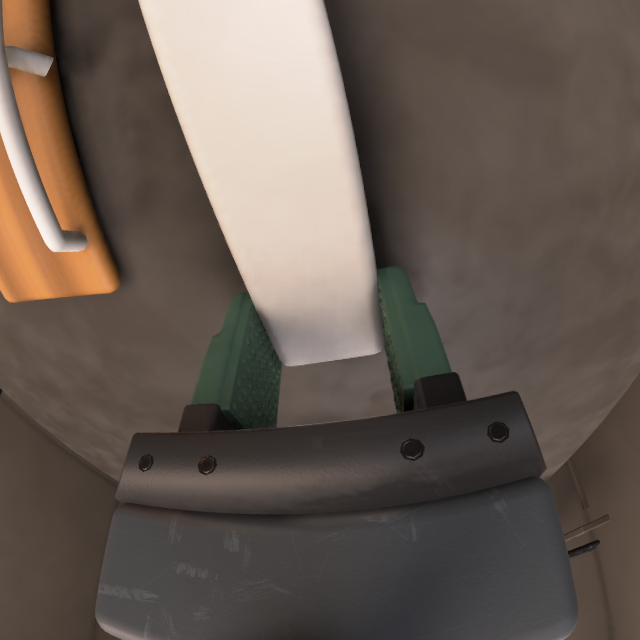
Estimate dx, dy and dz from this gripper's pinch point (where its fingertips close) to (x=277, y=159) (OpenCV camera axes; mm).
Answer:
(-13, -41, -52)

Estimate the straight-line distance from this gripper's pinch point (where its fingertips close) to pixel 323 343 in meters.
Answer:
0.012

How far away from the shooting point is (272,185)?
0.084 metres

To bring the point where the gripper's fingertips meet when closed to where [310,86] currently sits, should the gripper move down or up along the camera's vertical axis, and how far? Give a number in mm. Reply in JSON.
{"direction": "up", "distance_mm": 55}

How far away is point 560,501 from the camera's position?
1.393 metres

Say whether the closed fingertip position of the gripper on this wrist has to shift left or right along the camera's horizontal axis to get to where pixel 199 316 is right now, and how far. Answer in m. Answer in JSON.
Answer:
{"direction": "left", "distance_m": 0.059}

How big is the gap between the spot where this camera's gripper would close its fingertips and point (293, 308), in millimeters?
21

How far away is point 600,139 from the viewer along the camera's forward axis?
86 mm

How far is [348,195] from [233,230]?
35 millimetres

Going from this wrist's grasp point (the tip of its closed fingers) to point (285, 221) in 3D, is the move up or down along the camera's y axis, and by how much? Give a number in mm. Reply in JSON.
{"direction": "up", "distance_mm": 27}

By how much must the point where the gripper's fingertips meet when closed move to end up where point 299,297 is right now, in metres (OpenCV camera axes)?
(-0.009, -0.006, -0.021)

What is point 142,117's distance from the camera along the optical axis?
0.288 ft

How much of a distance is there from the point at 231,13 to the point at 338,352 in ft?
0.388

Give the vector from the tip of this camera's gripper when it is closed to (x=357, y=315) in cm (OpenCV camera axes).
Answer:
(1.2, 0.0, -1.5)

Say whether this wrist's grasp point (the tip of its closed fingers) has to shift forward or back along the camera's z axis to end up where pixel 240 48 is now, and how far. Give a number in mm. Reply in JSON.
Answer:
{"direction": "back", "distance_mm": 73}

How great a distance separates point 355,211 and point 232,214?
35 millimetres

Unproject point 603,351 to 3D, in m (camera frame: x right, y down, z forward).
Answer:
(0.204, 0.023, 0.176)

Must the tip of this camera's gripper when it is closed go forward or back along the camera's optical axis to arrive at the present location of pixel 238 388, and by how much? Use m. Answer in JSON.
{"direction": "back", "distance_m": 0.039}

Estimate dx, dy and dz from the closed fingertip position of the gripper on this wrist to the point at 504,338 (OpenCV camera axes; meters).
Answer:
(0.100, 0.012, 0.032)

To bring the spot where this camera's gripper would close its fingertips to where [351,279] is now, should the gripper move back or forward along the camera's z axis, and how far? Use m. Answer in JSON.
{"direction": "back", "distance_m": 0.026}
